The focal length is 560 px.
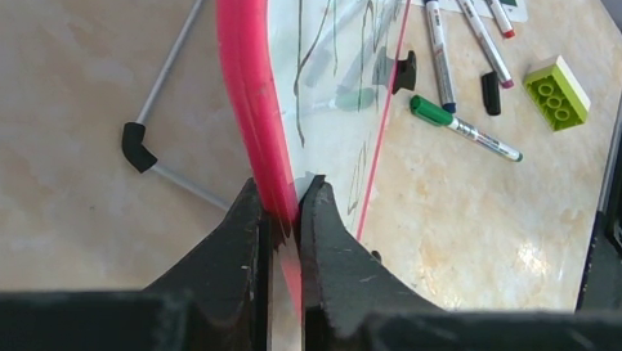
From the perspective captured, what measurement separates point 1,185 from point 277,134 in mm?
187

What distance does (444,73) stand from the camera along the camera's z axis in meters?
0.465

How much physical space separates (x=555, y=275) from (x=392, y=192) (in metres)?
0.211

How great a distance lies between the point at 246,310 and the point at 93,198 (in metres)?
0.203

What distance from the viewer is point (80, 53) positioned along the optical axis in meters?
0.271

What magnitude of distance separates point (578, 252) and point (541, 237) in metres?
0.065

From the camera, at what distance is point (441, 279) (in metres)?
0.413

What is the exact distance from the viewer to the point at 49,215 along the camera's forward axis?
0.247 m

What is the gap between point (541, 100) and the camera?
569 mm

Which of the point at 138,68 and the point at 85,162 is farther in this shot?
the point at 138,68

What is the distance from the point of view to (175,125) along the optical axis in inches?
11.68

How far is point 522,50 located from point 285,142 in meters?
0.538

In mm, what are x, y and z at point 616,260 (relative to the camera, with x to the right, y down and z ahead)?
(312, 86, 592)

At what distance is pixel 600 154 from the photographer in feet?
2.097

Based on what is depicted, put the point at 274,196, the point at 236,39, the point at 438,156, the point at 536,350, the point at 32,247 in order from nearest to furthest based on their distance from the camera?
the point at 536,350 → the point at 236,39 → the point at 274,196 → the point at 32,247 → the point at 438,156

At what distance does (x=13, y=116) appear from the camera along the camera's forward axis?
0.245 meters

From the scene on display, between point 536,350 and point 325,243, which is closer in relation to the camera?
point 536,350

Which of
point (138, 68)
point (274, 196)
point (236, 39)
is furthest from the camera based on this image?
point (138, 68)

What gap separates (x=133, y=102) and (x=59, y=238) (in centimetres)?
7.8

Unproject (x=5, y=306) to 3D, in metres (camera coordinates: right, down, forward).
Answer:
(-0.019, 0.008, 0.035)

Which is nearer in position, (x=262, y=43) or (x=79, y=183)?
(x=262, y=43)

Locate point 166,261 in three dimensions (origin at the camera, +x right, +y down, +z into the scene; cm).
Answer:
(-7.2, 4.3, 27.9)

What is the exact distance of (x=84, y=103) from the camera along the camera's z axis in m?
0.267
